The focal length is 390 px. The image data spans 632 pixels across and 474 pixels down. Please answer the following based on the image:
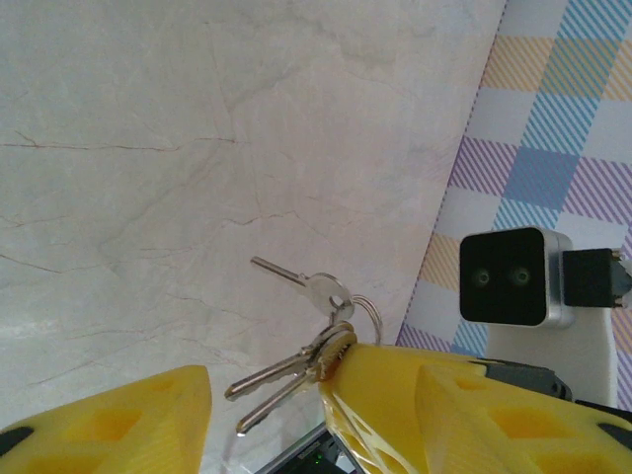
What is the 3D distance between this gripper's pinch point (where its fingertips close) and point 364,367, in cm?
1.9

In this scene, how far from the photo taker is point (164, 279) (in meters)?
0.20

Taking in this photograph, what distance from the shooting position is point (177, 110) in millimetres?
178

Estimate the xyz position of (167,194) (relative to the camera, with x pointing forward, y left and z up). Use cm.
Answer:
(18.7, 6.9, 2.1)

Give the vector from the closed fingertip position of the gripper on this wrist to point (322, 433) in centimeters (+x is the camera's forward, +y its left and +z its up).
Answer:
(37.6, -1.4, -20.1)

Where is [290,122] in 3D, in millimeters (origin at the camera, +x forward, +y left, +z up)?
(249, 13, 74)

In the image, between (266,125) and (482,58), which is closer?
(266,125)

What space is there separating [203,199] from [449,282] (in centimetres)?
57.0

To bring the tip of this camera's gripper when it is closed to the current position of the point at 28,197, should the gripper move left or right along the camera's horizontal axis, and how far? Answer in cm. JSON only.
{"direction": "left", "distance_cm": 10.3}

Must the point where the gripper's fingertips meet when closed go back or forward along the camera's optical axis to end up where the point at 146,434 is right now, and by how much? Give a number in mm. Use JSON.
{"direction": "back", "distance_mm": 32}

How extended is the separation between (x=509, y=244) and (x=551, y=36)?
63.5cm

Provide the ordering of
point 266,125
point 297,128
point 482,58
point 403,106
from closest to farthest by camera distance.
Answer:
point 266,125, point 297,128, point 403,106, point 482,58

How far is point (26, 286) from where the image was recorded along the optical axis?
0.15 m

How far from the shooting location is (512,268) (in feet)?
0.54

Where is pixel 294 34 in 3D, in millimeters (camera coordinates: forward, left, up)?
(226, 9, 120)

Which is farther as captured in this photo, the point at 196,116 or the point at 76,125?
the point at 196,116

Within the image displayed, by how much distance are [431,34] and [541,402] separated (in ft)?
1.33

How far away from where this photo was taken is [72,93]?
140 millimetres

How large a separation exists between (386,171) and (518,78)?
0.41 m

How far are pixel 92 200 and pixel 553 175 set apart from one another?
2.166ft

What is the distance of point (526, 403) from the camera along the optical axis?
0.230 feet

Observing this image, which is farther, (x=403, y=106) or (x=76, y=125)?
(x=403, y=106)

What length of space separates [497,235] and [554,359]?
0.06 m

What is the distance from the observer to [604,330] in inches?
5.86

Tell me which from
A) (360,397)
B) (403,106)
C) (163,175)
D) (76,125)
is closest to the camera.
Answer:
(360,397)

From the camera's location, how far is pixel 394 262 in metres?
0.51

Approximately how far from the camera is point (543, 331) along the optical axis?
164 mm
